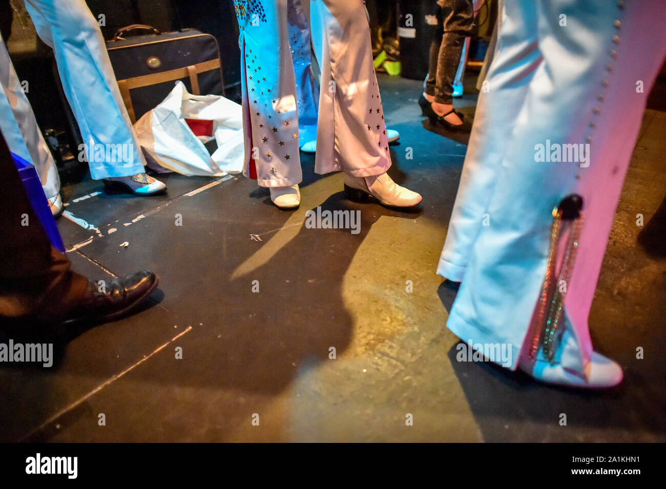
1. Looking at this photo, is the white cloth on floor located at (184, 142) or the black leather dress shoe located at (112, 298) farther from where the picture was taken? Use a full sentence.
Of the white cloth on floor located at (184, 142) and the black leather dress shoe located at (112, 298), the one with the larger depth is the white cloth on floor.
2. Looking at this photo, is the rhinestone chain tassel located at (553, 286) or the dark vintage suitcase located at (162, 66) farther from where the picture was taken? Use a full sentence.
Of the rhinestone chain tassel located at (553, 286) and the dark vintage suitcase located at (162, 66), the one with the larger depth is the dark vintage suitcase.
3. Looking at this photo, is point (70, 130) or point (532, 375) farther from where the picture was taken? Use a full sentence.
Of point (70, 130) and point (532, 375), the one with the larger depth is point (70, 130).
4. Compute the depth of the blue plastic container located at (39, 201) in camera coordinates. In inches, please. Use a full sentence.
From the viewpoint of this photo, the blue plastic container located at (39, 201) is 42.0 in away.
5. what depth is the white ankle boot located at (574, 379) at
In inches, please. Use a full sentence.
From where the picture was taken, the white ankle boot located at (574, 379) is about 36.7 in away.
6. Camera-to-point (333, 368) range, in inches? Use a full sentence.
Looking through the camera, point (333, 368) is about 40.2 in away.
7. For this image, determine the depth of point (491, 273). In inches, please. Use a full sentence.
From where the picture was taken, point (491, 273) is about 35.6 in away.
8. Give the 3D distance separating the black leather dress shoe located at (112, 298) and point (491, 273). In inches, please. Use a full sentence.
From the black leather dress shoe located at (112, 298) to point (491, 273) it is 32.6 in.
